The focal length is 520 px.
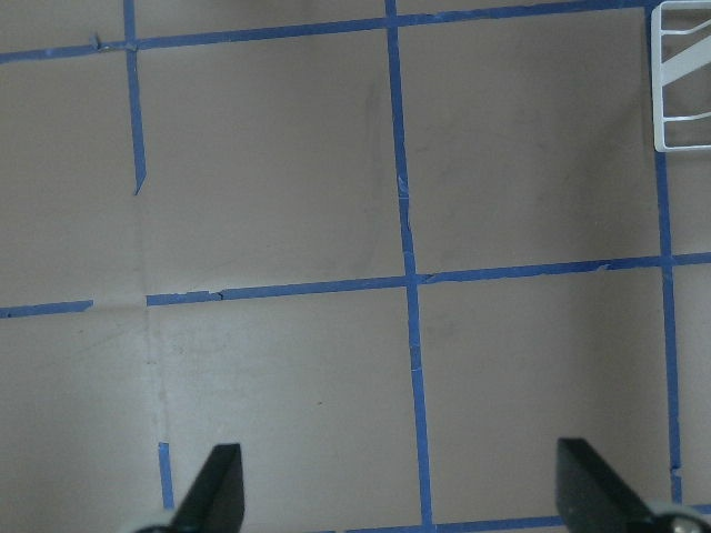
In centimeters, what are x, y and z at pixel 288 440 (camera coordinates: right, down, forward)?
(-6.6, 16.5, 49.1)

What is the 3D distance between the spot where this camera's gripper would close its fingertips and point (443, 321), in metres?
0.332

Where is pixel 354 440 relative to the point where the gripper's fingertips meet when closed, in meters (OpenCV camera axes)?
(-0.014, 0.107, 0.330)

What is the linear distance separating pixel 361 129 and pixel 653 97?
269mm

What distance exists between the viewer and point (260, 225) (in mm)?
484

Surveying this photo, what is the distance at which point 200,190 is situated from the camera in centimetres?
48.4

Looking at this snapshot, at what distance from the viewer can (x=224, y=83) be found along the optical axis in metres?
0.480

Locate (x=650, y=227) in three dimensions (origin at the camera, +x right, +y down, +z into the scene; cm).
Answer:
(27.1, -3.7, 47.8)

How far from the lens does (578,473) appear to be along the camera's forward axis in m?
0.130

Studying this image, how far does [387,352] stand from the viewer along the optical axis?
19.17 inches

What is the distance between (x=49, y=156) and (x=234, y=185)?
177 mm

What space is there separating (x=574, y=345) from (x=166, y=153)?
0.422m

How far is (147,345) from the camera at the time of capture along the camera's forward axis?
19.28 inches

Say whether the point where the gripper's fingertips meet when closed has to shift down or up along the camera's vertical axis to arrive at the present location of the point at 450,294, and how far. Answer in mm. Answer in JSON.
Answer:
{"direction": "up", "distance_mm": 31}

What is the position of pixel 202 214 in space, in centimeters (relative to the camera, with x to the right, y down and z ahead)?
(-14.5, -4.9, 48.4)

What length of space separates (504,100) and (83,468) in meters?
0.529

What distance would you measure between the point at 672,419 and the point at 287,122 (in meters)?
0.457

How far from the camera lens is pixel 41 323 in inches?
19.29

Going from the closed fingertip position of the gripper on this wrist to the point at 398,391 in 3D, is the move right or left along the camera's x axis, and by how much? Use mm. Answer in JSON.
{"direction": "right", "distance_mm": 26}

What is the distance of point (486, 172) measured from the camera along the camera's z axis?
479mm

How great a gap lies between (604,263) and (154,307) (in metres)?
0.423

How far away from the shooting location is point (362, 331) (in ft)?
1.596
